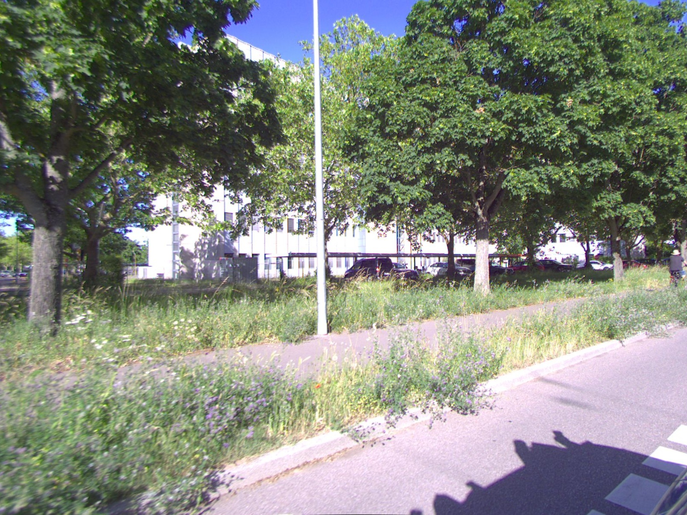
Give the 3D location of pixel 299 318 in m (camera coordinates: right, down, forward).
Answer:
(-0.81, 1.09, 7.98)

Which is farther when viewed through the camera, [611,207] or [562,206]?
[611,207]

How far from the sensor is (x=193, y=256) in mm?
50654

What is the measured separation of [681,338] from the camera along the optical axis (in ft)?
25.0

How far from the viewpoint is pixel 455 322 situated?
9.31 meters

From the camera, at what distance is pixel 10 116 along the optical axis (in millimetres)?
6427

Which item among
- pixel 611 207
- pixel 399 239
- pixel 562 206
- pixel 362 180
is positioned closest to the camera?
pixel 362 180

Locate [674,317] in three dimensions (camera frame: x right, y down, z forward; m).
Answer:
(7.01, 1.23, 8.74)

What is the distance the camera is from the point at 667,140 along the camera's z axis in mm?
16375

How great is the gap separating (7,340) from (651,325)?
11.2 m

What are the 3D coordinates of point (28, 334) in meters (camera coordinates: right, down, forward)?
(-4.58, 1.08, 6.44)

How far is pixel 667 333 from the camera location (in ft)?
26.3

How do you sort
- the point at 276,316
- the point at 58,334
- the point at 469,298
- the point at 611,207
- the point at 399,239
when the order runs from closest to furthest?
the point at 58,334
the point at 276,316
the point at 469,298
the point at 611,207
the point at 399,239

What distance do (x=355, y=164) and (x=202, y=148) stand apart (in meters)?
11.8

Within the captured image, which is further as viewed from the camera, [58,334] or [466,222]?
[466,222]

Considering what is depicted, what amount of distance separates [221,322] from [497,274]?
2867cm

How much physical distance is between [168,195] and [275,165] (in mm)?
5507

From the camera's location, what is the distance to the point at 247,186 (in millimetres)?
25846

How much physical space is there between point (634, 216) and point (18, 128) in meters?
21.3

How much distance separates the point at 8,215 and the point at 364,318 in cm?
3232

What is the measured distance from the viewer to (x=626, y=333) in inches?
282

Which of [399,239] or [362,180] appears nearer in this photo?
[362,180]

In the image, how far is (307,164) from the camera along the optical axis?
18.9 meters
